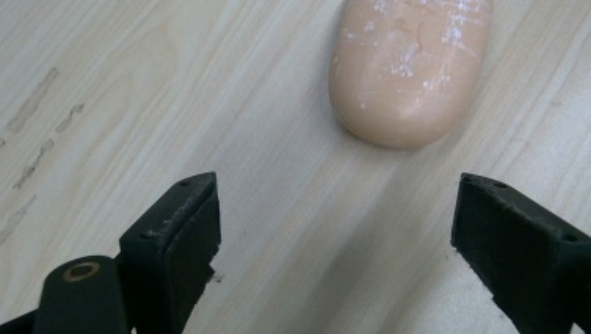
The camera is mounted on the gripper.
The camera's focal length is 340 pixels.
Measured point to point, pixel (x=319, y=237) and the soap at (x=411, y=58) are 79 millimetres apart.
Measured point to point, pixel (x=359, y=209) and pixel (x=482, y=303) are 59 millimetres apart.
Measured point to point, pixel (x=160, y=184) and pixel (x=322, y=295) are 88 millimetres apart.
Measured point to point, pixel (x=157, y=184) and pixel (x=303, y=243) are 73 millimetres apart.
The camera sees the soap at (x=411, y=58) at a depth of 122 millimetres.
